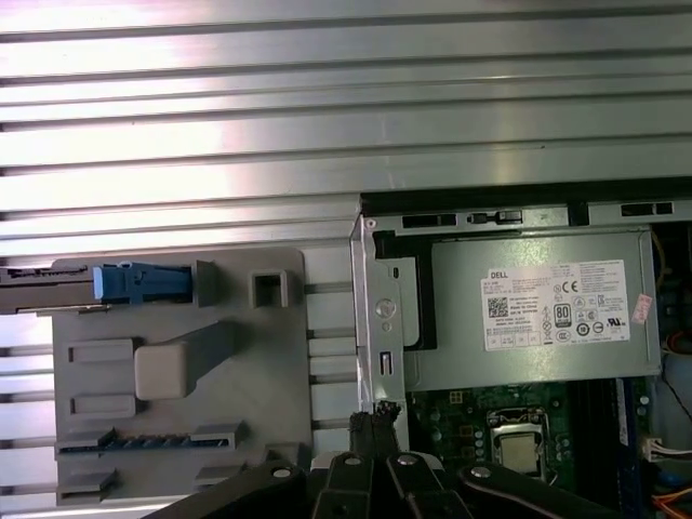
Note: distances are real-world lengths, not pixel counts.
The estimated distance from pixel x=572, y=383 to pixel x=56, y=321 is 17.5 inches.
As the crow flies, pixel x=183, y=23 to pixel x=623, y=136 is 16.2 inches.
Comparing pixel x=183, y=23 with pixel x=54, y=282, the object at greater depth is pixel x=183, y=23.
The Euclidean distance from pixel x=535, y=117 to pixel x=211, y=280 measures 12.7 inches.
